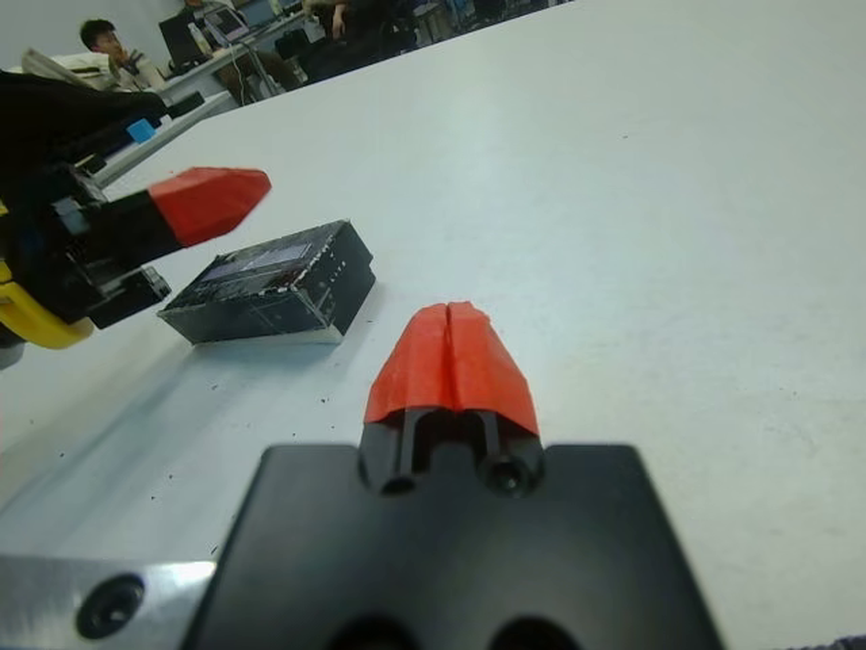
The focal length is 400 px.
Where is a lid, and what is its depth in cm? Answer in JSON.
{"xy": [278, 283], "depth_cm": 18.6}
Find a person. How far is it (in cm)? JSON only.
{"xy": [102, 41], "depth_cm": 174.2}
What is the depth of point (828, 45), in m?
0.26
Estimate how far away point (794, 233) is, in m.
0.16
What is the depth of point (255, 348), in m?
0.22
